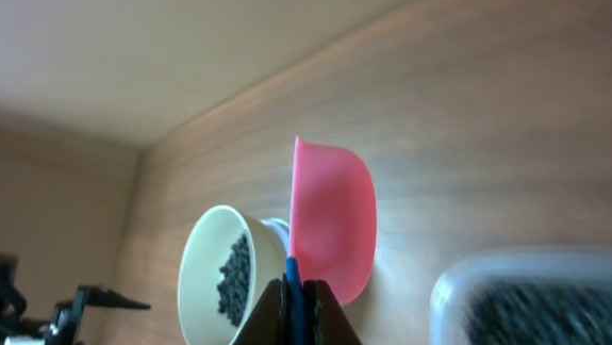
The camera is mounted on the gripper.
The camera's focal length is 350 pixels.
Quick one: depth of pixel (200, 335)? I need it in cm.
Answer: I'd say 40.4 cm.
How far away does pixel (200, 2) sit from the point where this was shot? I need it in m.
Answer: It's roughly 0.438 m from the lens.
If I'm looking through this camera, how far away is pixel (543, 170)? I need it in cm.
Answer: Roughly 26.4 cm from the viewpoint.
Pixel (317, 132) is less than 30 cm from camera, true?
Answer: No
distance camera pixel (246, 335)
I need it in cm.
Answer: About 6.2 cm from the camera.
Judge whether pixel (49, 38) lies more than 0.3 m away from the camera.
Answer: Yes
